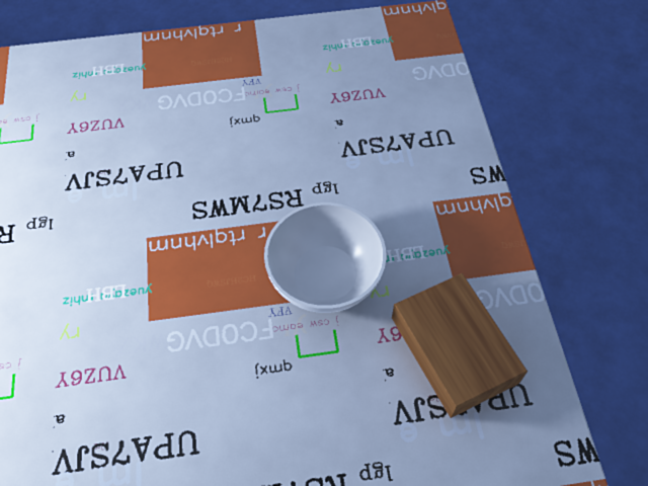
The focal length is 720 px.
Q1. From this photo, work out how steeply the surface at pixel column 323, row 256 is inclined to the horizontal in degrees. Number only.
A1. 1

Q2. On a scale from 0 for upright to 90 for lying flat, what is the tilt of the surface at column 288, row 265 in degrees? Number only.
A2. 48

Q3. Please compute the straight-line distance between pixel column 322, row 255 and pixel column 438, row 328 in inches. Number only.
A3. 5.5

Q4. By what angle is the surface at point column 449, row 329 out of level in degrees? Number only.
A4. 0

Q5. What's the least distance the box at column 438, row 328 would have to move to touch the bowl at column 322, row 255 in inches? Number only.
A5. 0.9

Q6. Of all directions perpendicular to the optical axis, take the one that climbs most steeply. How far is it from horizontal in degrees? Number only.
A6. 30

